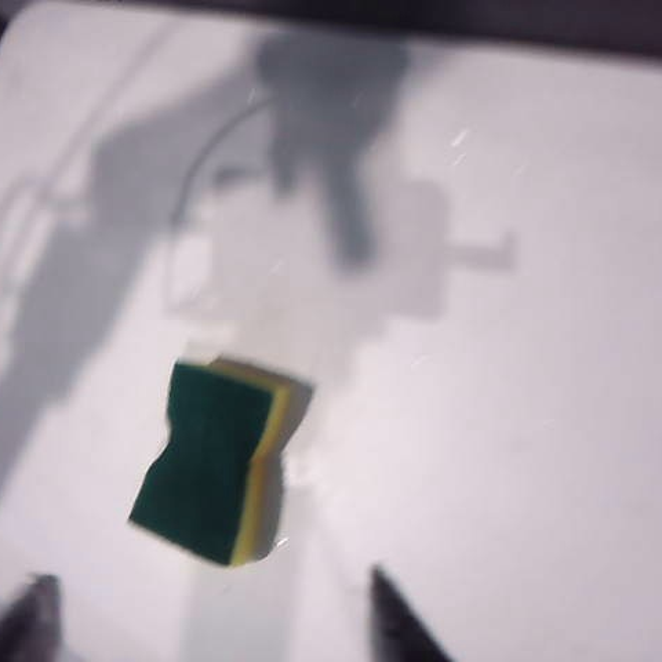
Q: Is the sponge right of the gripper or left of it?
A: left
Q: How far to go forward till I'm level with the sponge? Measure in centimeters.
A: 19.6
